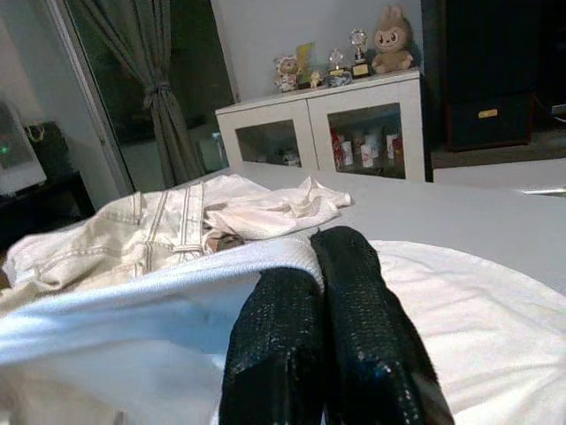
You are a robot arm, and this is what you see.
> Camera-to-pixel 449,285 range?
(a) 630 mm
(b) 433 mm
b
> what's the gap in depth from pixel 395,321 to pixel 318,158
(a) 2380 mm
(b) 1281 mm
b
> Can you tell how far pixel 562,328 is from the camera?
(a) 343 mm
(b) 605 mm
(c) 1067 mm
a
